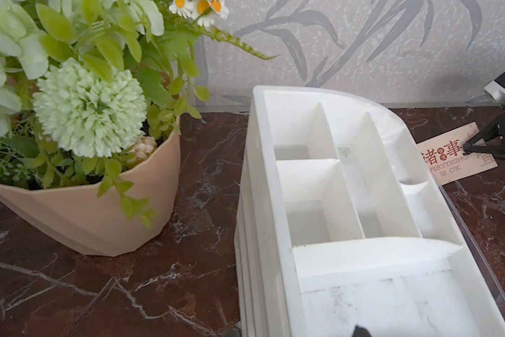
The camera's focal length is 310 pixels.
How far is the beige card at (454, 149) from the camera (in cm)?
55.4
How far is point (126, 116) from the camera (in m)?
0.212
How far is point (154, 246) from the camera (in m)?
0.430
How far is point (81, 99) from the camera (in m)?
0.195
